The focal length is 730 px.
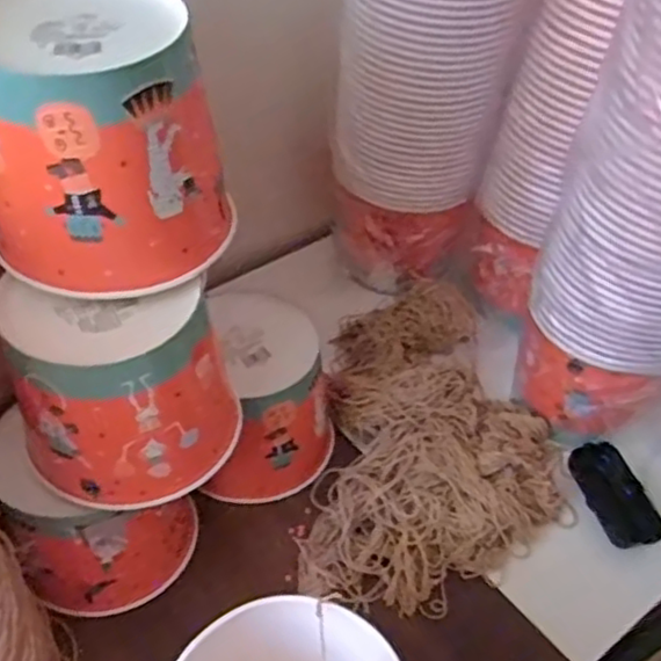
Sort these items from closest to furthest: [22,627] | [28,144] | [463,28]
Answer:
1. [28,144]
2. [22,627]
3. [463,28]

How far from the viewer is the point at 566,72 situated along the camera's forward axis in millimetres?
669

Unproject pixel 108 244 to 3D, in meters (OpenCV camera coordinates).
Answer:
(-0.135, -0.050, 0.450)

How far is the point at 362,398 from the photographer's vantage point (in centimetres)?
72.3

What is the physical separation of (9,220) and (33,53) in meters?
0.10

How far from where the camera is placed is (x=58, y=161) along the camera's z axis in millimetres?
412

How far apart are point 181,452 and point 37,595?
0.21 metres

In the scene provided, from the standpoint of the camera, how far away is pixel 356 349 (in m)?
0.80

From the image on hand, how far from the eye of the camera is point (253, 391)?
2.013 ft

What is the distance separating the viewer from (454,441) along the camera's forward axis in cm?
68.0

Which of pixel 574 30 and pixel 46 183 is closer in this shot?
pixel 46 183

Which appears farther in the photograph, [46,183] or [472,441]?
[472,441]

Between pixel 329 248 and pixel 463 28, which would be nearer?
pixel 463 28

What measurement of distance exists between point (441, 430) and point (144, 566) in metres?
0.30

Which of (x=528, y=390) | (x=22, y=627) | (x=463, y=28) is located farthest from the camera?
(x=528, y=390)

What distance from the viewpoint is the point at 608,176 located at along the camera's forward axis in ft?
1.87

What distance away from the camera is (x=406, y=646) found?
60.8 cm

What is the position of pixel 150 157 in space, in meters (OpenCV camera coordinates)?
(-0.103, -0.096, 0.430)

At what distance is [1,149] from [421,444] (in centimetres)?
41.7

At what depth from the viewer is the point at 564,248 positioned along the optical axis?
62.2 centimetres

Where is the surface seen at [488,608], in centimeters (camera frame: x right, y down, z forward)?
(14.1, 24.9, 62.4)

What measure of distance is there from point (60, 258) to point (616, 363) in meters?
0.46

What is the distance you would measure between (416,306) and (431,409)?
0.459 ft
